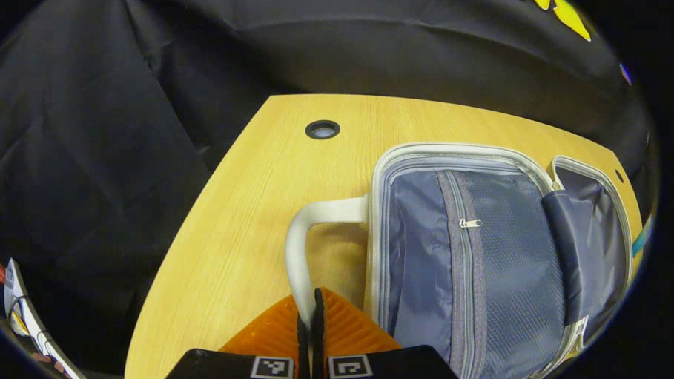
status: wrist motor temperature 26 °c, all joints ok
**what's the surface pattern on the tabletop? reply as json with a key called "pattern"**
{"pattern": "light wood grain"}

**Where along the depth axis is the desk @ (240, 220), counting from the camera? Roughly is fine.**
21 centimetres

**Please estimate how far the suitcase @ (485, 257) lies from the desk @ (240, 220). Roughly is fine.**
22 centimetres

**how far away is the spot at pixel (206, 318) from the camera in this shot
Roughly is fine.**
13 centimetres

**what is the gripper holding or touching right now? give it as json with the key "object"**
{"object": "white handle of the open case"}

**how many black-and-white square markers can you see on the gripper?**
two of them

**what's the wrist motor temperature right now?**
26 °c

